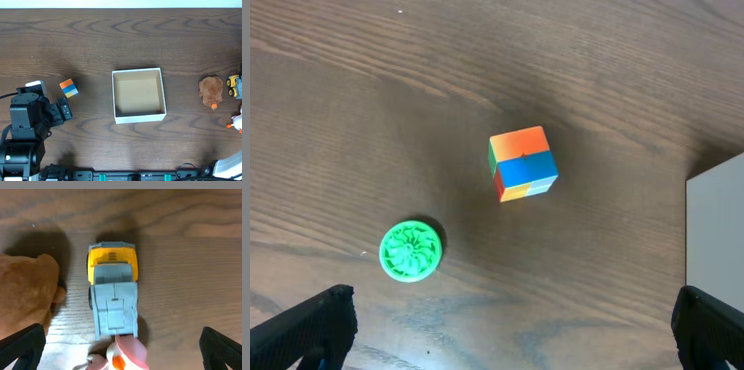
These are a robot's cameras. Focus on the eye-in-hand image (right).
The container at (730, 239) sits 27.7cm from the camera.
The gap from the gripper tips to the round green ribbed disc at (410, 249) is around 20.6cm.
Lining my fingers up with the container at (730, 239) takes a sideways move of 18.4cm right.
